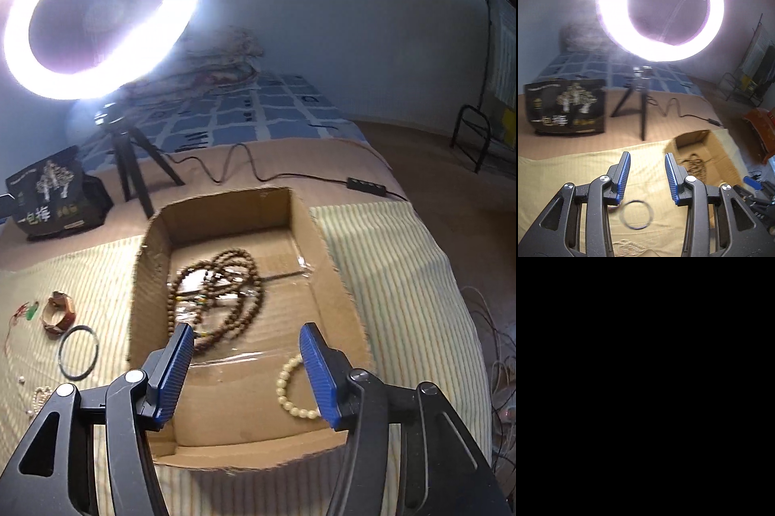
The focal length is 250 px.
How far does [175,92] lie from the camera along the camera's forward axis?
2.799 ft

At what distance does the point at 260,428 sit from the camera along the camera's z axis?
173mm

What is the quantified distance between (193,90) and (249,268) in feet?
3.214

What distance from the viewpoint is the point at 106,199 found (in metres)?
0.386

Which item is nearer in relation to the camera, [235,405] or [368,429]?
[368,429]

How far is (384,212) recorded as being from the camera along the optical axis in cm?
33.0

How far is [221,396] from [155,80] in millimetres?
1140

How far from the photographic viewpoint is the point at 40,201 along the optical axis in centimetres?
31.4

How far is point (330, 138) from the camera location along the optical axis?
1.648 feet

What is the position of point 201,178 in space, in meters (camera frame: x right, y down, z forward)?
(-0.101, -0.144, 0.423)

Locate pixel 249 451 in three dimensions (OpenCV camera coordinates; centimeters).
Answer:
(-0.5, 15.0, 14.9)

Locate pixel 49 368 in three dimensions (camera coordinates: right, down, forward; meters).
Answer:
(-0.262, 0.139, 0.206)

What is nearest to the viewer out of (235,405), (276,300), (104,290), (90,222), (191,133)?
(235,405)

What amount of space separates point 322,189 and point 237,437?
1.163 feet

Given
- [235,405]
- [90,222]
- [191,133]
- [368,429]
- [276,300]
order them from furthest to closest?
1. [191,133]
2. [90,222]
3. [276,300]
4. [235,405]
5. [368,429]

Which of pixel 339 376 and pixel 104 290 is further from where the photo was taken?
pixel 104 290

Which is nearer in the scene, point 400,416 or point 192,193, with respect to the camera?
point 400,416

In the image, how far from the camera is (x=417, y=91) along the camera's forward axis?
3.776 feet

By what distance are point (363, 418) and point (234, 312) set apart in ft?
0.653

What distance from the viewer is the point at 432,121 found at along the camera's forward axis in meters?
1.295

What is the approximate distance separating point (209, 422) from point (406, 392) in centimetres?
17.6

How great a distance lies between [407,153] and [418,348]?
4.340ft

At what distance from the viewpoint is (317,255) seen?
23.9 centimetres
